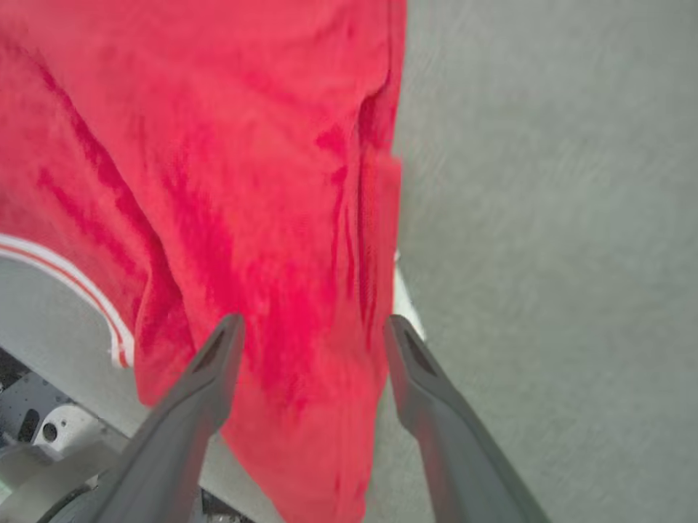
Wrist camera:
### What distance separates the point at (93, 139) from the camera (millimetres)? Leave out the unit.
184

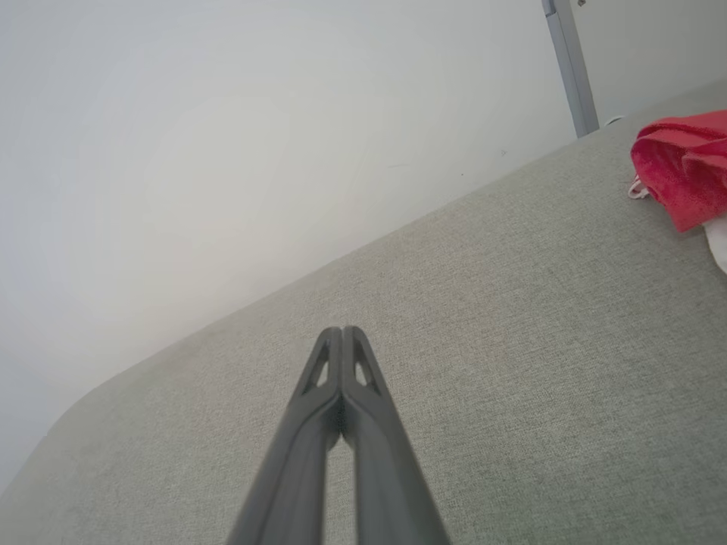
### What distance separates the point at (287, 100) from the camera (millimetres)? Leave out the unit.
519

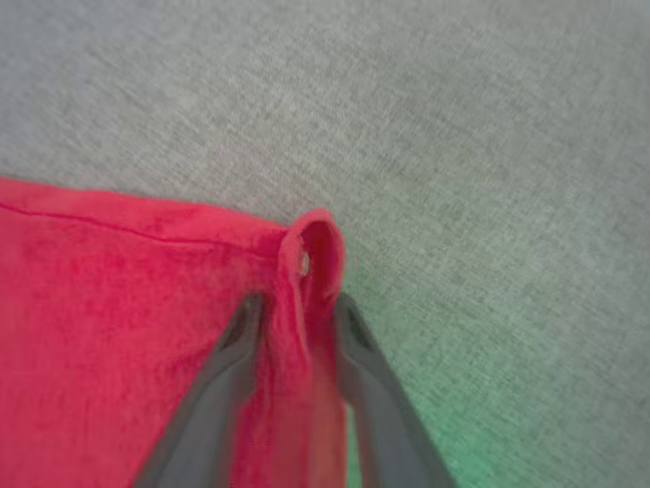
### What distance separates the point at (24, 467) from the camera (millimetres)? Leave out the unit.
77

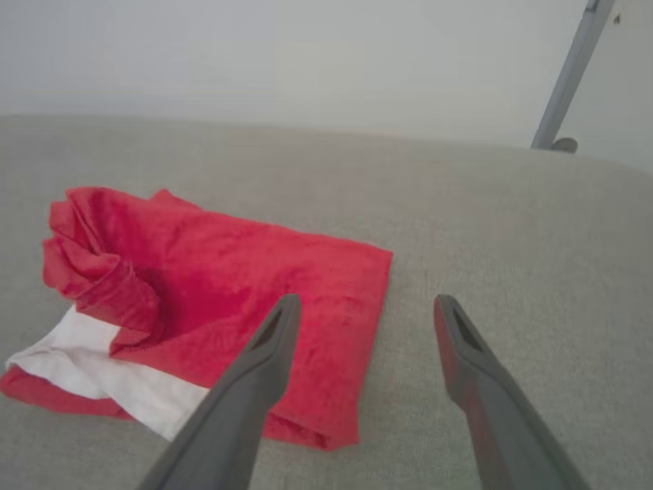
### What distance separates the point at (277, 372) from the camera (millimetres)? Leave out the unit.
85

